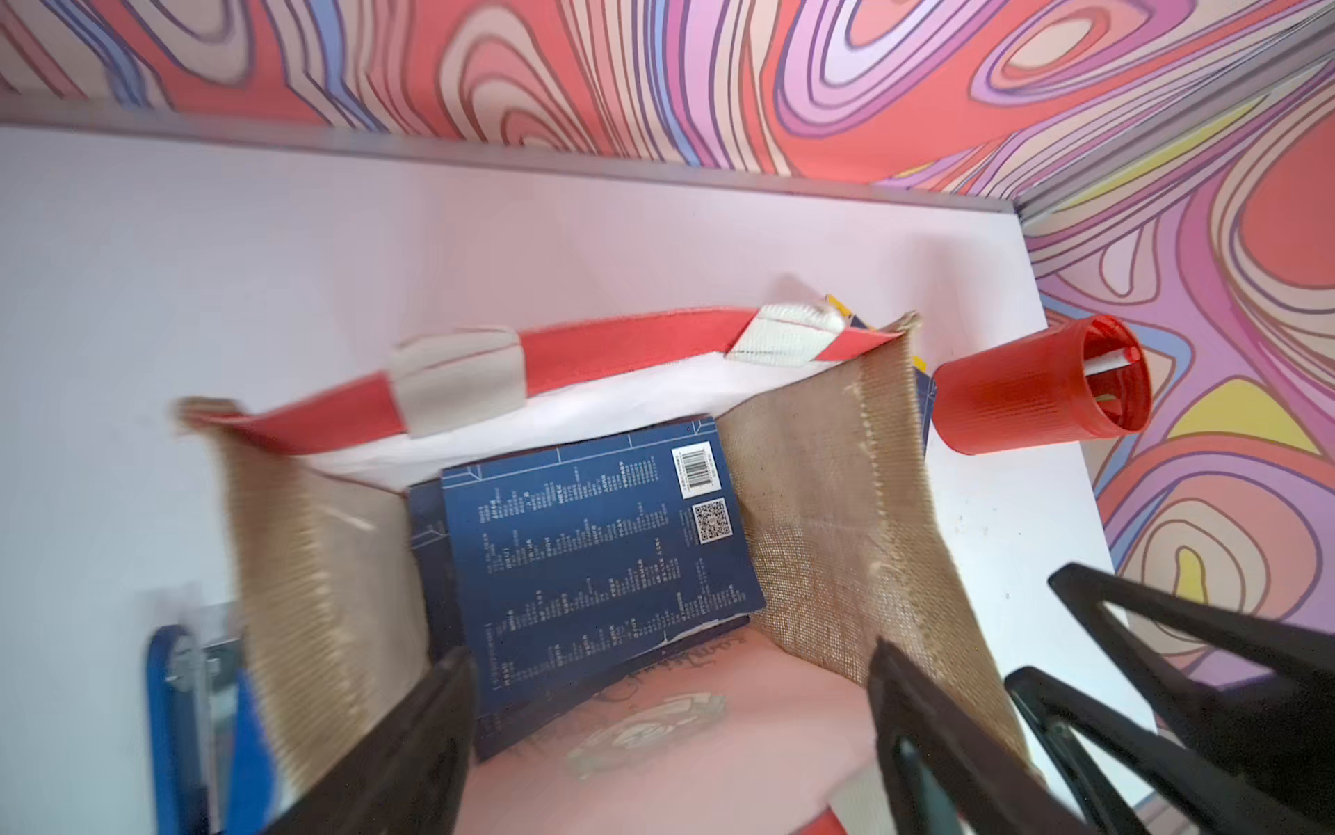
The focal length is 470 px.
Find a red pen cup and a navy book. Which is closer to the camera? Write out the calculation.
Red pen cup: at (1017, 395), depth ≈ 45.5 cm
Navy book: at (581, 546), depth ≈ 29.3 cm
Compare the depths: 29.3 < 45.5
Answer: navy book
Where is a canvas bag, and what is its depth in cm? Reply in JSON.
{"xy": [804, 384], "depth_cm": 26.2}
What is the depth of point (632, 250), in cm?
43.6
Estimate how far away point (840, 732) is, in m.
0.220
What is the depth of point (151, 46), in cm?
30.2
